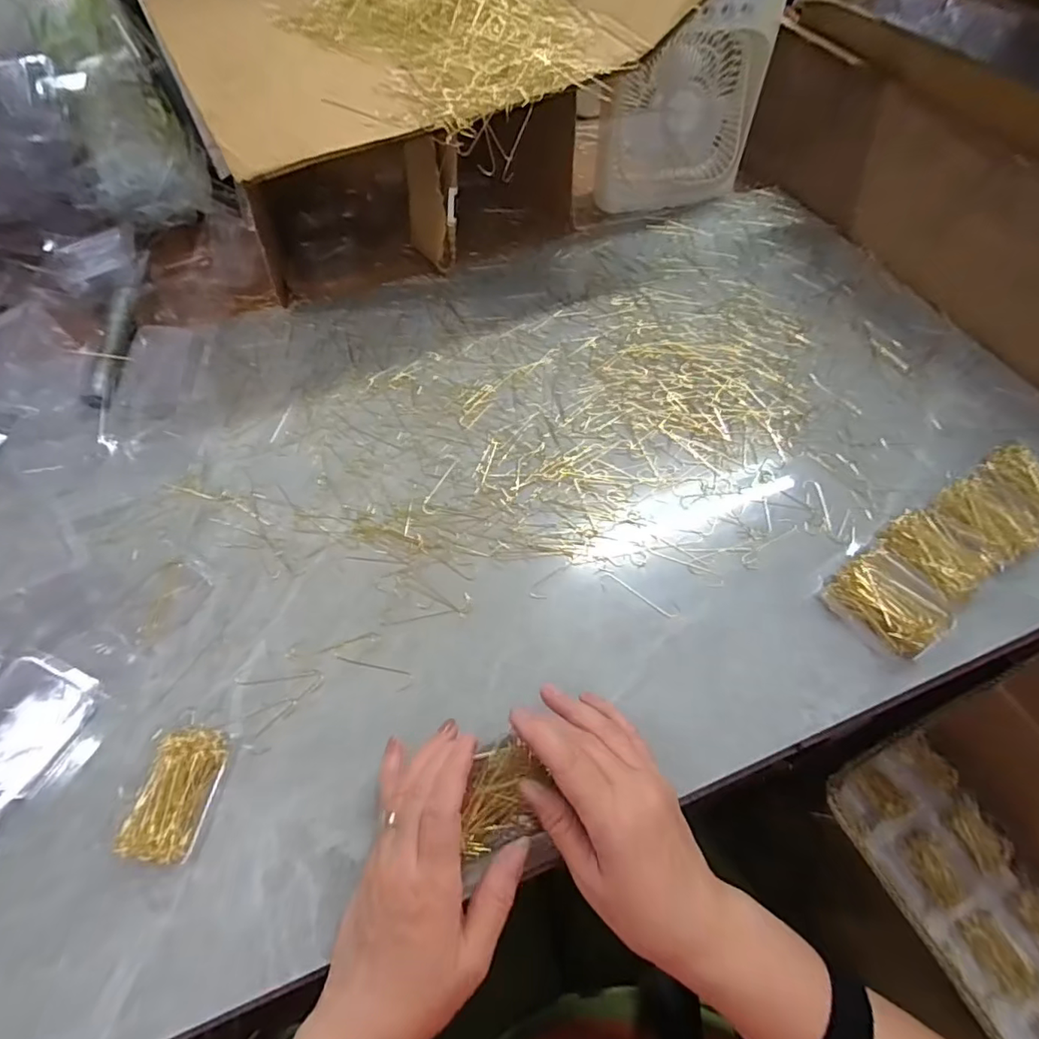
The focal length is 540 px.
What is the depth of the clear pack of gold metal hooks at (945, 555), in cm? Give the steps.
Edge pixels: (896, 517), (981, 584)
Physical size ≈ 8.1 cm
Size in the image = √((981 - 896)² + (584 - 517)²) = 108 px
Distance from the camera = focal length · physical size / size in the image = 540 · 8.1 / 108 = 40.5 cm
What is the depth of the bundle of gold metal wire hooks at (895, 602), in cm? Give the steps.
Edge pixels: (839, 566), (938, 640)
Physical size ≈ 8.8 cm
Size in the image = √((938 - 839)² + (640 - 566)²) = 124 px
Distance from the camera = focal length · physical size / size in the image = 540 · 8.8 / 124 = 38.3 cm
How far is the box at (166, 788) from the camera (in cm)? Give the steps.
Edge pixels: (202, 727), (146, 863)
Physical size ≈ 9.0 cm
Size in the image = √((202 - 146)² + (863 - 727)²) = 147 px
Distance from the camera = focal length · physical size / size in the image = 540 · 9.0 / 147 = 33.1 cm
